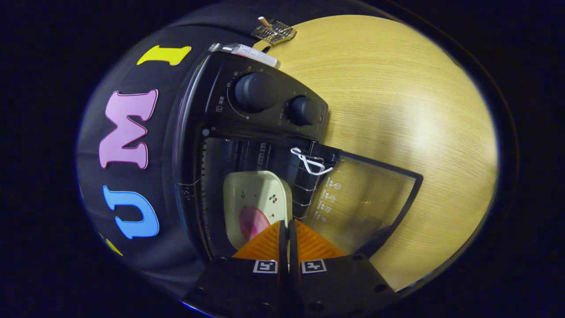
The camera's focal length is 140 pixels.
- the depth at the toaster oven seen at [247, 132]? Use inches.
- 4.4 inches, roughly.
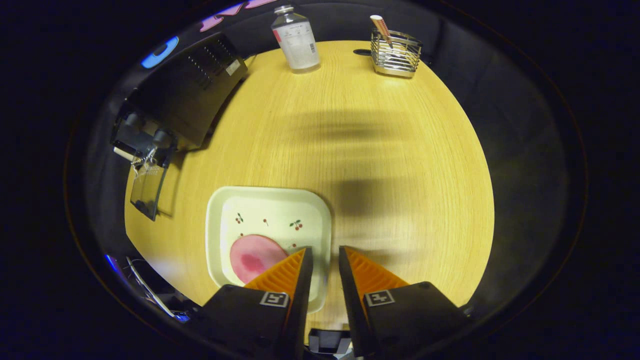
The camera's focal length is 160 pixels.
- the depth at the surface at [408, 259]? Use inches.
- 5.1 inches, roughly.
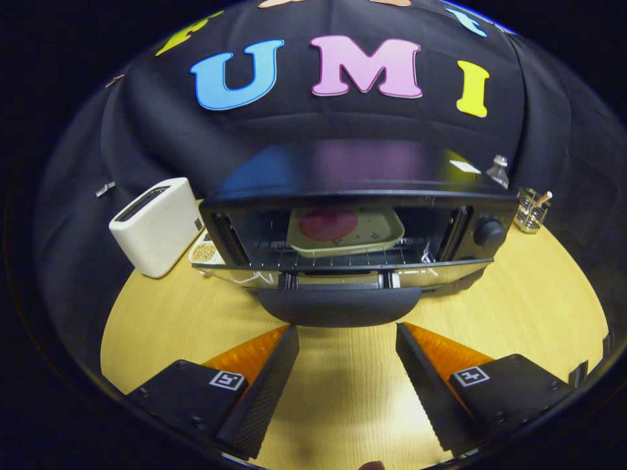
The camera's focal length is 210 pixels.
- the depth at the desk seen at [521, 307]? Use inches.
- 7.1 inches, roughly.
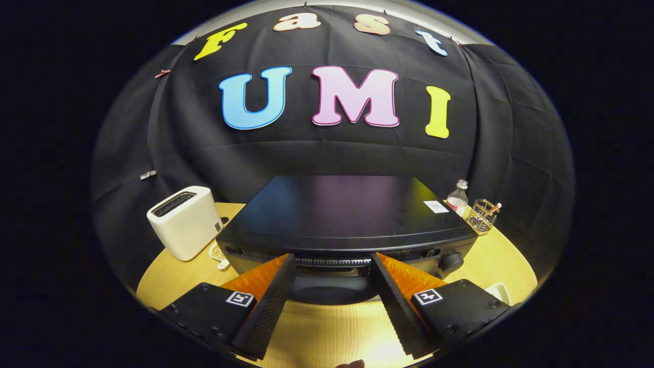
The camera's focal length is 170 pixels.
- the depth at the control knob seen at [452, 260]? Use inches.
- 6.0 inches, roughly.
